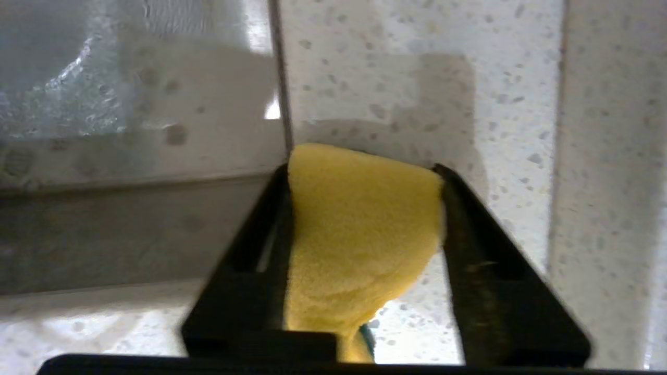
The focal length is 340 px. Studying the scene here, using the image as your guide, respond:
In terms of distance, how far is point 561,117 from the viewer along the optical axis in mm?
113

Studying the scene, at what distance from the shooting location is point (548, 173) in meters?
0.12

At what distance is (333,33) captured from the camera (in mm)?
109

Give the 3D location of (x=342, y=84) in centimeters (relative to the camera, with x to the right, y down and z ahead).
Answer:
(0.3, -3.6, 11.4)

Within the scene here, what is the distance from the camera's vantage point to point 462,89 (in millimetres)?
113

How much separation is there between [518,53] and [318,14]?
6.7cm

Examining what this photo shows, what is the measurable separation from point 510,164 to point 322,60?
76 millimetres

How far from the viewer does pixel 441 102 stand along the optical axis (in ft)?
0.38

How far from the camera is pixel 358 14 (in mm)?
107

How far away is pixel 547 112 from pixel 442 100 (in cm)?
3.6

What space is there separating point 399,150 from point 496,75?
0.132 ft

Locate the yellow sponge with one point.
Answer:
(359, 229)

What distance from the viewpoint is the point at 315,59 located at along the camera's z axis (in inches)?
4.40

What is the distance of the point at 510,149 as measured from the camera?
0.388 ft

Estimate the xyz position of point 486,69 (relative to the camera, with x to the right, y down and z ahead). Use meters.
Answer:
(0.051, -0.041, 0.111)
